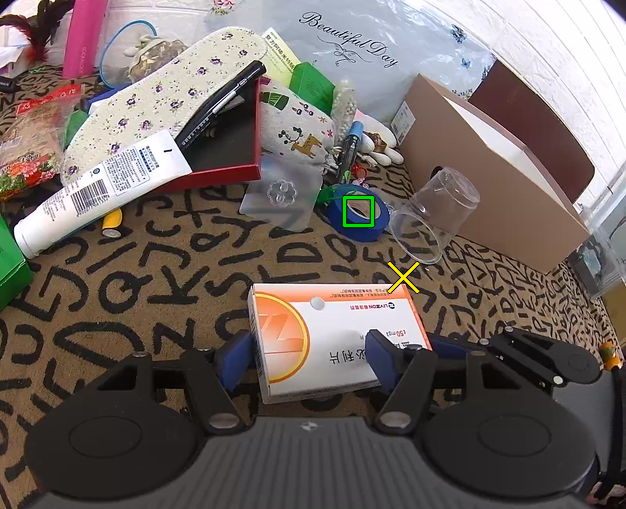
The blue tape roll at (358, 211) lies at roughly 25 cm from the camera.
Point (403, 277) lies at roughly 24 cm from the camera.
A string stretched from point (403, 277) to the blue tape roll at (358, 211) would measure 7 cm.
